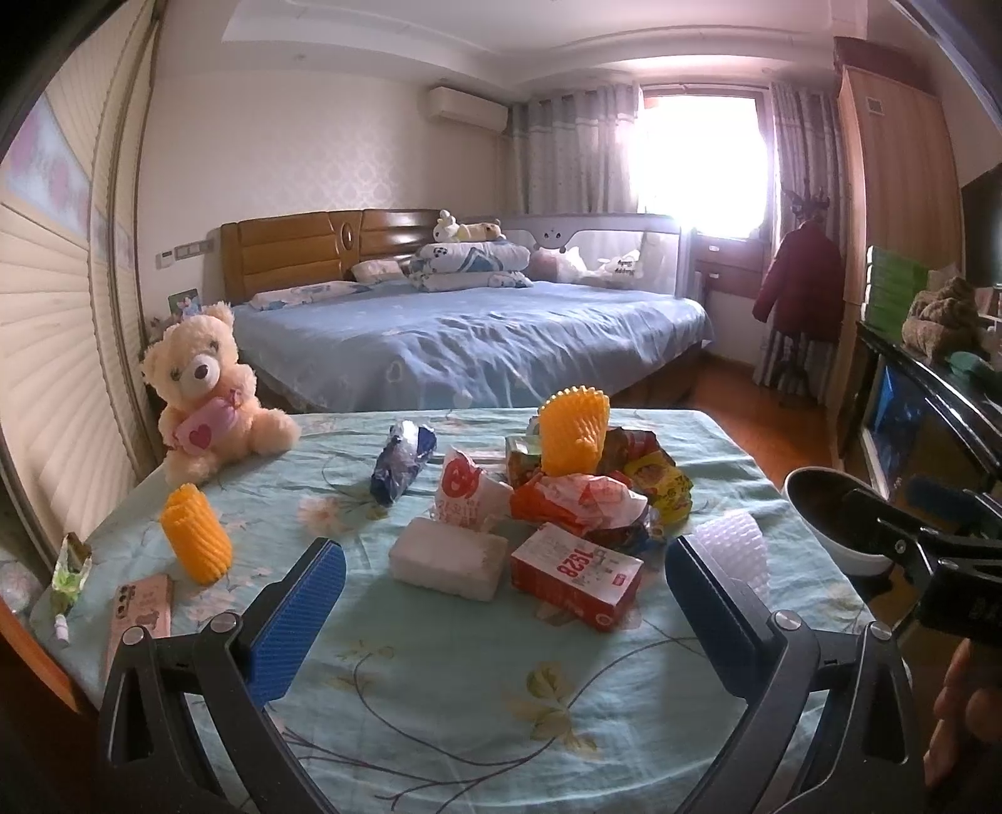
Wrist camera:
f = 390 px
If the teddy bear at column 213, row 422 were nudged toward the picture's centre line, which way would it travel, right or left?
right
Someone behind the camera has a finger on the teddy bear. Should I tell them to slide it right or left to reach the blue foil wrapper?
right
